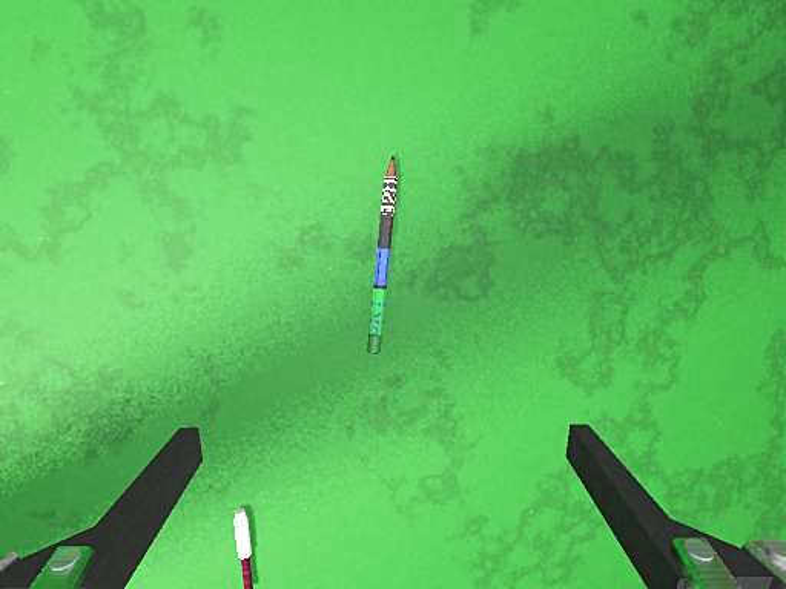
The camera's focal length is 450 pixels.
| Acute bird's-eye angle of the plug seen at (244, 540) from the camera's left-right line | 87° |
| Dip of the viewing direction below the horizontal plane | 78° |
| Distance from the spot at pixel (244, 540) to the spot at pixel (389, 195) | 26.5 centimeters |
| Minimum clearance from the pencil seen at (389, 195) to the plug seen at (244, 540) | 14.4 centimeters |
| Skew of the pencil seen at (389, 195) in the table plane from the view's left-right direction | 84° |
